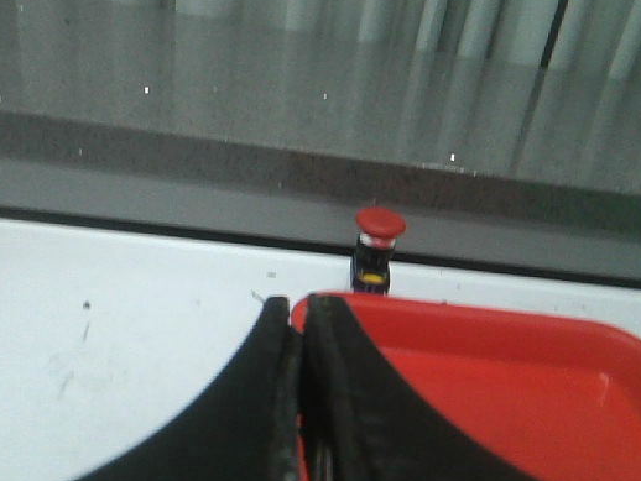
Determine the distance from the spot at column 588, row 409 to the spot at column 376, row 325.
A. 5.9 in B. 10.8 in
A
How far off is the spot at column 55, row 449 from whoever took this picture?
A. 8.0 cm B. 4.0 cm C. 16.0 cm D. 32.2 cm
D
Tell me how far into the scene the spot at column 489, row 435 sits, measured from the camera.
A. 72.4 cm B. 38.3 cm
B
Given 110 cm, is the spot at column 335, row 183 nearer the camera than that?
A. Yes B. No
A
